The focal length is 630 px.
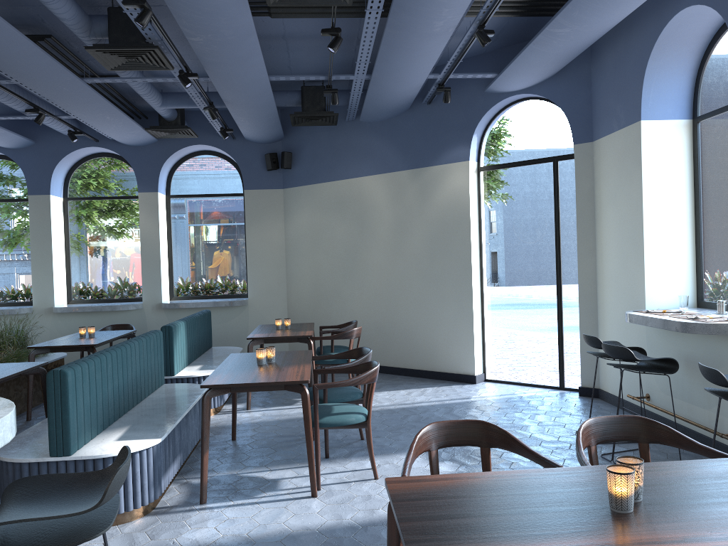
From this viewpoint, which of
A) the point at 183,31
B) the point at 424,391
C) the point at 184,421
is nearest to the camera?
the point at 184,421

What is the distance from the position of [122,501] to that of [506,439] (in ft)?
7.70

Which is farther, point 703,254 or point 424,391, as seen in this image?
point 424,391

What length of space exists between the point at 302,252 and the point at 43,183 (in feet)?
13.2

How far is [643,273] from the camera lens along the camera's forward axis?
18.5 ft

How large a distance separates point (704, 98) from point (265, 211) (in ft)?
20.3

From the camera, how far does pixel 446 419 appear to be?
595 cm

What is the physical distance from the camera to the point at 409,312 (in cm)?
820

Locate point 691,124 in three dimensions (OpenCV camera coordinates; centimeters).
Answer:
(292, -132, 562)

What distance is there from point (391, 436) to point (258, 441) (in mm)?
1144

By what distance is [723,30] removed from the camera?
5161 mm

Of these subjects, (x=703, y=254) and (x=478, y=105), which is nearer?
(x=703, y=254)

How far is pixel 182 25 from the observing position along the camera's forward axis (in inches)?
198

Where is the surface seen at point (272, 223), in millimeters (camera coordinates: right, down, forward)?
(-1407, -761, 9713)

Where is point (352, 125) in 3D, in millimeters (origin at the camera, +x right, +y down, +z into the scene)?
(-153, -2043, 8732)

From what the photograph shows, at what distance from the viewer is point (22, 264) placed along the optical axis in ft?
32.6

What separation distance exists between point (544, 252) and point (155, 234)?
5.76m

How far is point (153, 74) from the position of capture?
7.74 meters

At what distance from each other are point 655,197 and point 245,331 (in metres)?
6.22

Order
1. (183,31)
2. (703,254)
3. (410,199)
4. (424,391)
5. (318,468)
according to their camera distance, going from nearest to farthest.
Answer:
1. (318,468)
2. (183,31)
3. (703,254)
4. (424,391)
5. (410,199)

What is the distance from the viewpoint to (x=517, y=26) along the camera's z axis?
6553 millimetres

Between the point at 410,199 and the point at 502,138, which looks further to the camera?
the point at 410,199

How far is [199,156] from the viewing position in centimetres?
1010
